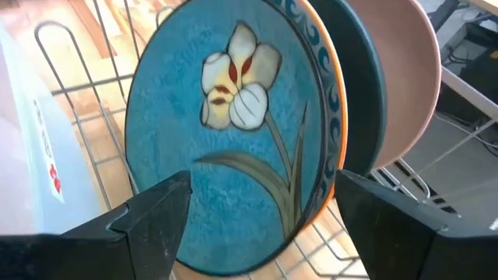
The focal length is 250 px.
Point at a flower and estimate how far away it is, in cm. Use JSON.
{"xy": [239, 70], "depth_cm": 18.6}
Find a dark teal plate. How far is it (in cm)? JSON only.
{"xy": [353, 43], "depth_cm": 14.3}
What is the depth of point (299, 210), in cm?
14.5
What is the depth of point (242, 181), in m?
0.18
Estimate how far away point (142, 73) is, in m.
0.24
